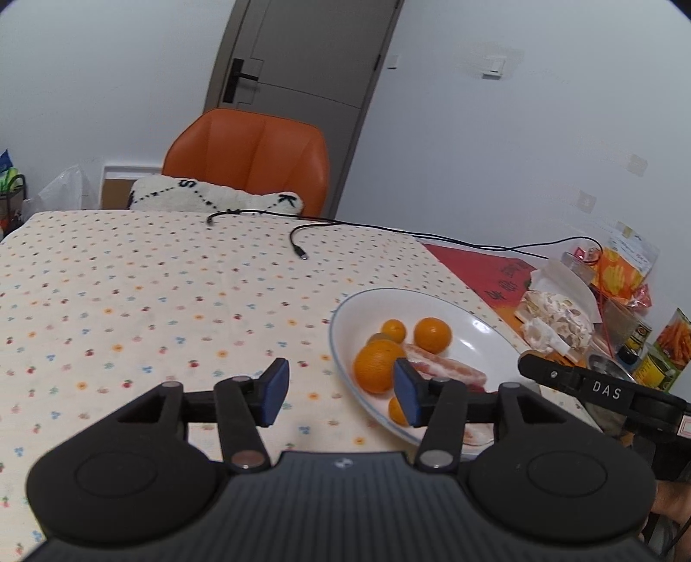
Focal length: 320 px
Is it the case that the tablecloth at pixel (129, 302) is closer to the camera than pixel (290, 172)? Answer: yes
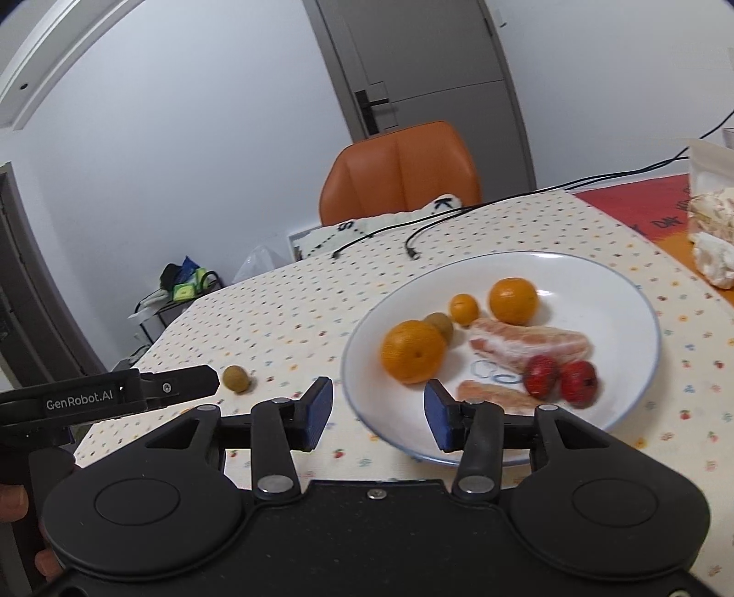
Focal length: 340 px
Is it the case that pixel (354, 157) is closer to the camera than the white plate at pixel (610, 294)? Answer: no
